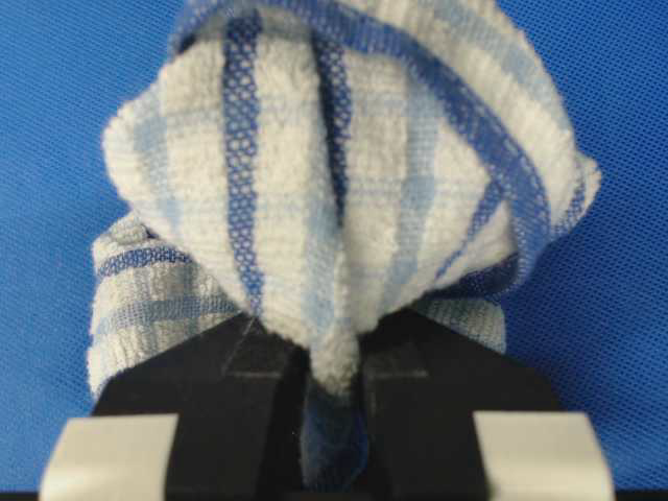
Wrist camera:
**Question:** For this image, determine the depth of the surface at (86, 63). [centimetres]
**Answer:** 17.6 cm.

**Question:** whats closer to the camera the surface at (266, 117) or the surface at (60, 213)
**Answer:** The surface at (266, 117).

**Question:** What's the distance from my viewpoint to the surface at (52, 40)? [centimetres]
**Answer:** 17.8 cm.

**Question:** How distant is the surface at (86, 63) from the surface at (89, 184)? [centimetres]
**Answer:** 3.2 cm.

